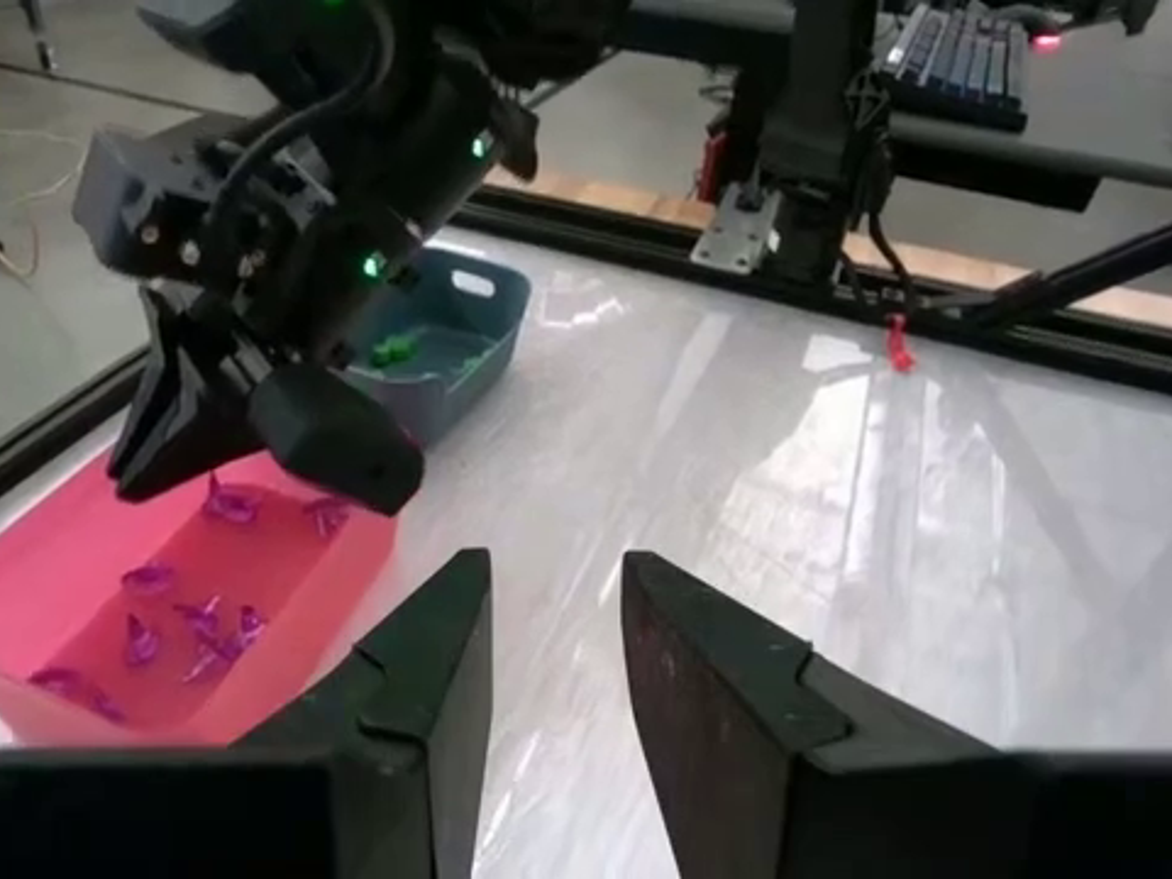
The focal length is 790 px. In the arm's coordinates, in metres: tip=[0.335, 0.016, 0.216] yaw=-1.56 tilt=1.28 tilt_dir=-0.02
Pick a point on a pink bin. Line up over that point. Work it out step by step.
Pink bin: at (28, 609)
Spot straight below the gripper: below the image
Gap right in the image ≈ -0.191 m
Gap up in the image ≈ 0.149 m
Image right, in the arm's axes = (cos(yaw), sin(yaw)) = (cos(-1.56), sin(-1.56)) = (0.011, -1.000)
Image up, in the arm's axes = (-sin(yaw), cos(yaw)) = (1.000, 0.011)
Move = gap right × image right + gap up × image up = -0.191 × (0.011, -1.000) + 0.149 × (1.000, 0.011) = (0.147, 0.193) m
Target = tip + move = (0.335, 0.016) + (0.147, 0.193) = (0.482, 0.209) m
Length of the move = √(0.147² + 0.193²) = 0.243 m
Lined up to begin with (within 0.02 m)? 0.243 ≥ 0.02, so no
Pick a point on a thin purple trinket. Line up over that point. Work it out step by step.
Thin purple trinket: at (228, 504)
Spot straight below the gripper: below the image
Gap right in the image ≈ -0.132 m
Gap up in the image ≈ 0.241 m
Image right, in the arm's axes = (cos(yaw), sin(yaw)) = (cos(-1.56), sin(-1.56)) = (0.011, -1.000)
Image up, in the arm's axes = (-sin(yaw), cos(yaw)) = (1.000, 0.011)
Move = gap right × image right + gap up × image up = -0.132 × (0.011, -1.000) + 0.241 × (1.000, 0.011) = (0.240, 0.135) m
Target = tip + move = (0.335, 0.016) + (0.240, 0.135) = (0.575, 0.151) m
Length of the move = √(0.240² + 0.135²) = 0.275 m
Lined up to begin with (within 0.02 m)? 0.275 ≥ 0.02, so no
